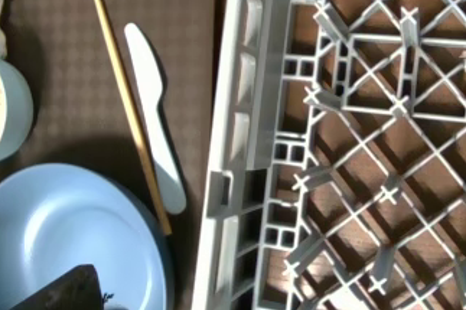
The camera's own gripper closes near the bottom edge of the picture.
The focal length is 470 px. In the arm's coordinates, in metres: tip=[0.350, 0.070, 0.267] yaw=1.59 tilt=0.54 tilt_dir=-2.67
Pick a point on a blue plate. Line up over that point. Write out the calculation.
Blue plate: at (59, 221)
Where the gripper would land: (389, 196)
Gap right in the picture ~ -0.299 m
Gap up in the picture ~ -0.032 m
Picture right, in the arm's axes = (cos(yaw), sin(yaw)) = (cos(1.59), sin(1.59)) = (-0.019, 1.000)
Picture up, in the arm's axes = (-sin(yaw), cos(yaw)) = (-1.000, -0.019)
Move = gap right * picture right + gap up * picture up = -0.299 * (-0.019, 1.000) + (-0.032) * (-1.000, -0.019) = (0.038, -0.298) m
New position = tip + move = (0.350, 0.070) + (0.038, -0.298) = (0.388, -0.228) m
Length of the move = sqrt(0.038**2 + (-0.298)**2) = 0.300 m
Lined up before the move (within 0.02 m)? 0.300 >= 0.02, so no
